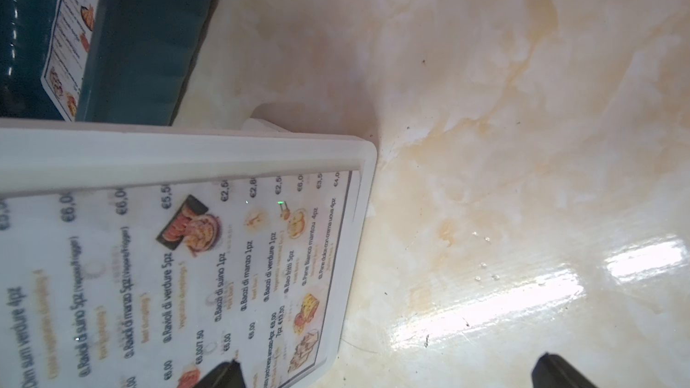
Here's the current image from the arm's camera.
<question>To keep clear of the curled menu near (126, 287), which way should the gripper head, left or right, from the camera's view?</question>
<answer>Right</answer>
<question>Suppose you stand behind the camera facing the same way. Which shoulder, right or left, is the curled menu near (126, 287) closer to?</question>
<answer>Left</answer>
